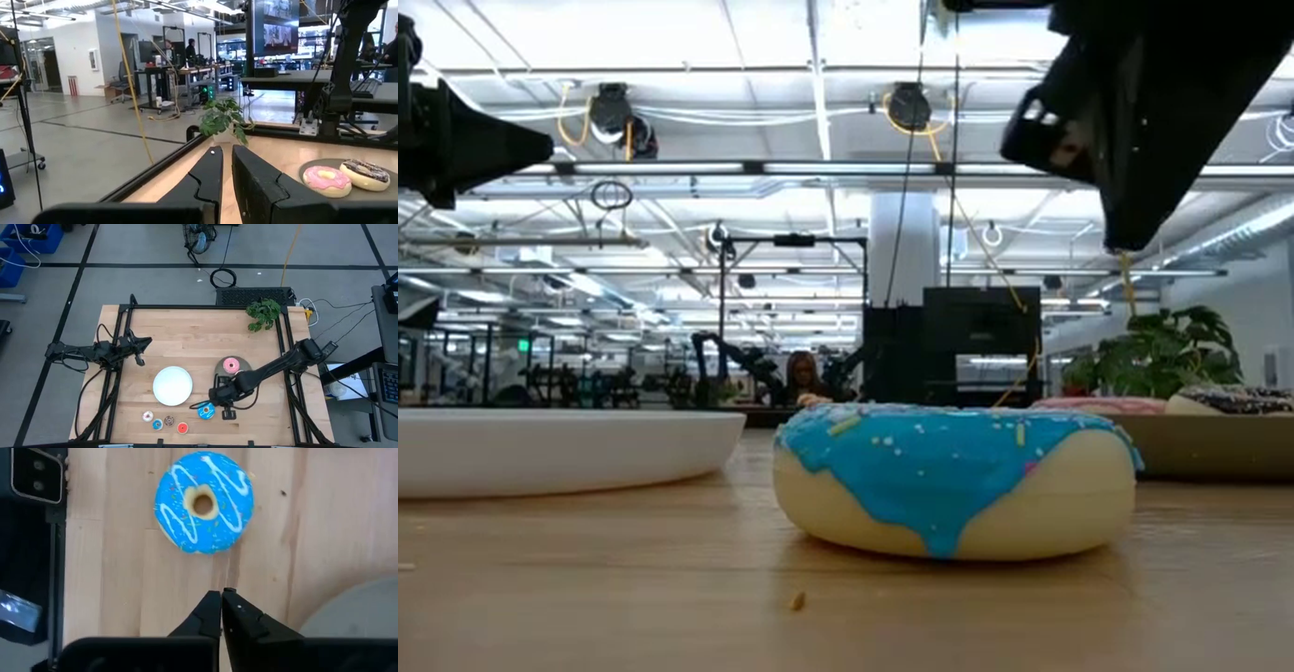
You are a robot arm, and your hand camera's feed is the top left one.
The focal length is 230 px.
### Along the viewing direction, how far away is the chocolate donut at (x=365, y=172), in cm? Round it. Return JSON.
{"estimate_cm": 42}

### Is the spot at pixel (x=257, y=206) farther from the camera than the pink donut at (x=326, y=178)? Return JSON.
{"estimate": false}

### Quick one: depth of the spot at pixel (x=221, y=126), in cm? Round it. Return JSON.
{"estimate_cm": 68}

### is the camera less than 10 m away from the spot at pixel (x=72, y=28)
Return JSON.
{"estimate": true}

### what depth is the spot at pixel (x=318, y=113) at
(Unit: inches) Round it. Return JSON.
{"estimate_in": 27}

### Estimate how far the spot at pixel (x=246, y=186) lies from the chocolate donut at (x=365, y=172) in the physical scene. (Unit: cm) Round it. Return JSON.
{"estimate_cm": 46}

